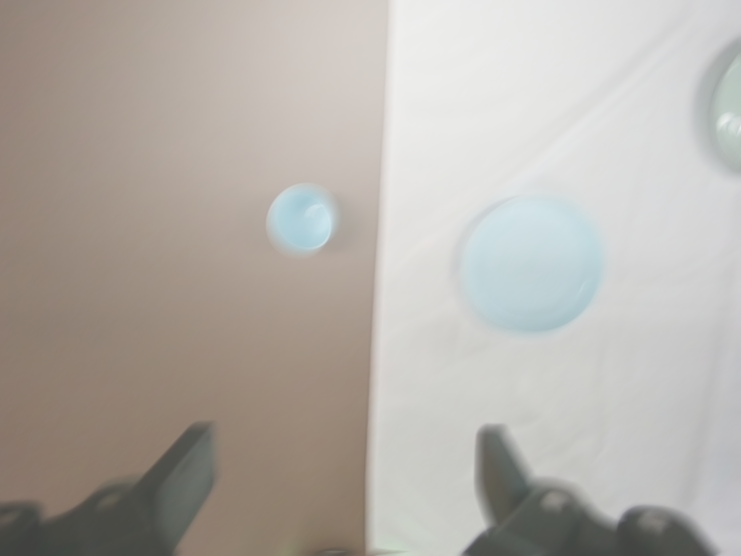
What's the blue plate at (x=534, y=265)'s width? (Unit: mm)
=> Approx. 191 millimetres.
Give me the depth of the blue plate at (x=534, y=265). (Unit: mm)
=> Approx. 602 millimetres.
